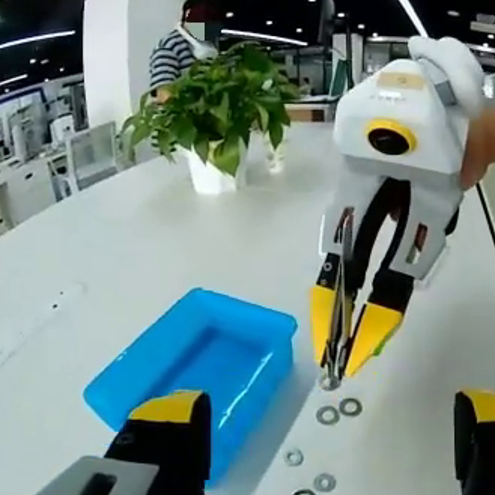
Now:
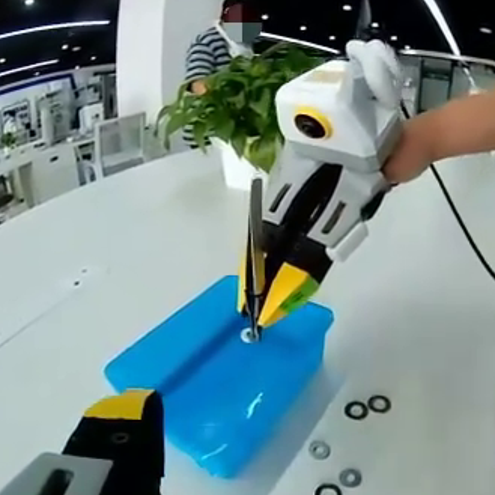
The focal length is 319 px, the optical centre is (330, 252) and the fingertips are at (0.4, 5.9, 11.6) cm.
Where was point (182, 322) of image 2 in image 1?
[156, 338]
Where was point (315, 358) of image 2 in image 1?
[285, 365]
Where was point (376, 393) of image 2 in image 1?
[347, 396]
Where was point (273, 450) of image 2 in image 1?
[248, 459]
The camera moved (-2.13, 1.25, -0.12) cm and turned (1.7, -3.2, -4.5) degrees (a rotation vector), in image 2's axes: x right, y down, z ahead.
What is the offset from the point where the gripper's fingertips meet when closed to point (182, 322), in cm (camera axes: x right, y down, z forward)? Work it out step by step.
Same point in image 1: (156, 338)
Lens distortion: too large to triangulate
Depth by eye ~ 25.9 cm
Right of the camera ~ -13.3 cm
Down from the camera ~ 6.3 cm
From the fingertips = (right, down, depth) - fingertips = (-13.3, 6.3, 25.9) - (0.4, 5.9, 11.6) = (-13.7, 0.4, 14.3) cm
Between the fingers? no
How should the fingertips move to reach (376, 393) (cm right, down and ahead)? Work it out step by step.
Same point in image 1: (347, 396)
Lens distortion: too large to triangulate
Depth by eye ~ 25.5 cm
Right of the camera ~ 4.0 cm
Down from the camera ~ 12.3 cm
From the fingertips = (right, down, depth) - fingertips = (4.0, 12.3, 25.5) - (0.4, 5.9, 11.6) = (3.6, 6.4, 13.9) cm
Between the fingers? no
